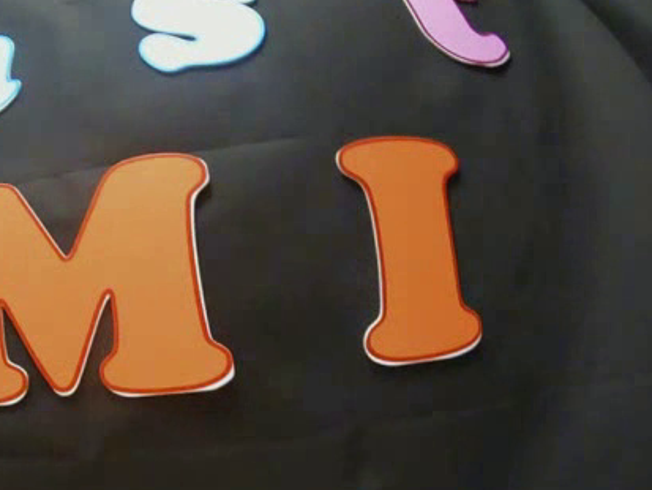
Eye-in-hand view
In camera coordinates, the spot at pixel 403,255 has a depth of 594 millimeters.
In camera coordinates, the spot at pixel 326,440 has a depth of 527 millimeters.
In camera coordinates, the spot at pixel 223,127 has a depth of 601 millimeters.
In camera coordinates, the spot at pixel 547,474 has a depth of 569 millimeters.
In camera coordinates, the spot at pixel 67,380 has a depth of 471 millimeters.
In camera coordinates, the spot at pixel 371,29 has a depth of 697 millimeters.
